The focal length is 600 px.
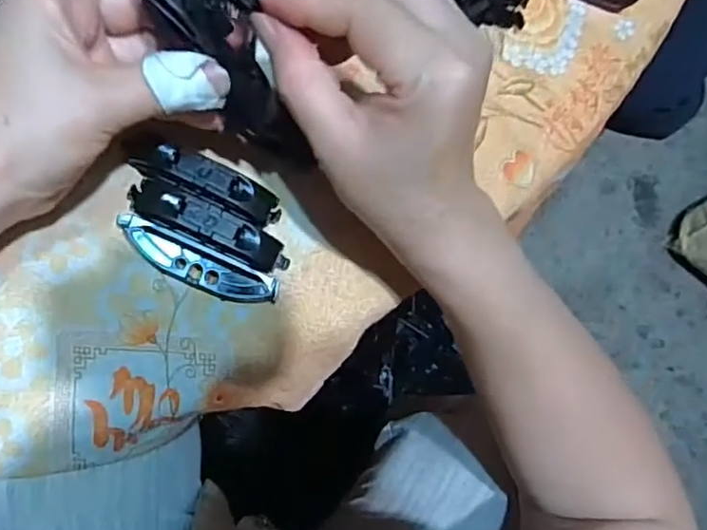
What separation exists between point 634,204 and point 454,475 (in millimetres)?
1136

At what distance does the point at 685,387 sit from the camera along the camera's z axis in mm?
1323

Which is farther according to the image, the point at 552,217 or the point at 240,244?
the point at 552,217

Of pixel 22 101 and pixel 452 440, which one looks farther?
pixel 452 440

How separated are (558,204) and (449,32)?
1.220m

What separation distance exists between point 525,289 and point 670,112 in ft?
1.827

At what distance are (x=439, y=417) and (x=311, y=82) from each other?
0.295 metres

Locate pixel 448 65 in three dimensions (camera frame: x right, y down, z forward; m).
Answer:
(0.030, -0.064, 0.214)

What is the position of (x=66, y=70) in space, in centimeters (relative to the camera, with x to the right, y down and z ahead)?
(-10.2, -6.8, 21.6)

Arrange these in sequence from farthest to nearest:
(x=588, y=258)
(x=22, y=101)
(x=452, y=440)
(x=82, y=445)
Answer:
(x=588, y=258) → (x=452, y=440) → (x=82, y=445) → (x=22, y=101)

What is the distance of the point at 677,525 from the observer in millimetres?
302

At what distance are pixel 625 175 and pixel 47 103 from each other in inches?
53.37

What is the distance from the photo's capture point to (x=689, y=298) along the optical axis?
1344 millimetres

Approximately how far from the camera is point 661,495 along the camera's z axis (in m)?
0.304

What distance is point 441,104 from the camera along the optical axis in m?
0.217

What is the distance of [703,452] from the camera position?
1.323 metres

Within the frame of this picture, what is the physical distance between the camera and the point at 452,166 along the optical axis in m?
0.237

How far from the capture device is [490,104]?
361 millimetres

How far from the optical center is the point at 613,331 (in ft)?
4.303

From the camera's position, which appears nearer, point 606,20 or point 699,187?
point 606,20

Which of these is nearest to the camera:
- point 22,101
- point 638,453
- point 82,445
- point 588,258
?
point 22,101

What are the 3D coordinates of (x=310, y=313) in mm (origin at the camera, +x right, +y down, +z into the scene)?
(-23, 26, 305)

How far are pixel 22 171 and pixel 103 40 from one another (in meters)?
0.067
